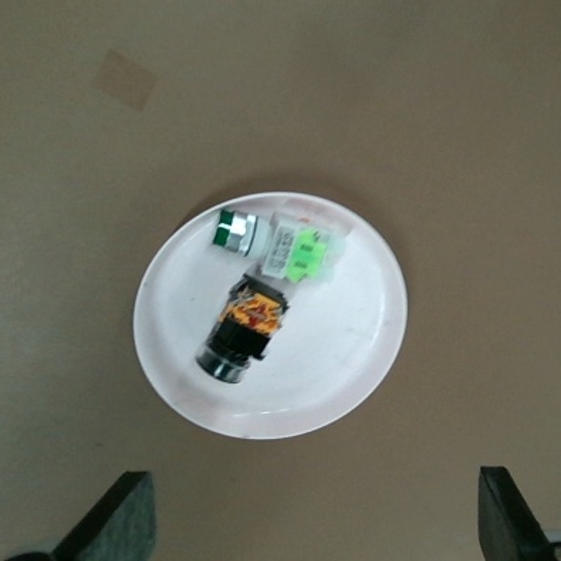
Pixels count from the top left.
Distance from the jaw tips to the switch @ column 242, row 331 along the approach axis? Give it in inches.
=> 7.7 in.
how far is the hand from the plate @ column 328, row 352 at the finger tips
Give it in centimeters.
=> 24.9 cm.
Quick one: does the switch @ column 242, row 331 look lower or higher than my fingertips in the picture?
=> Higher.
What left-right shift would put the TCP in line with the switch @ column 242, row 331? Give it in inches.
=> Left by 2.5 in.
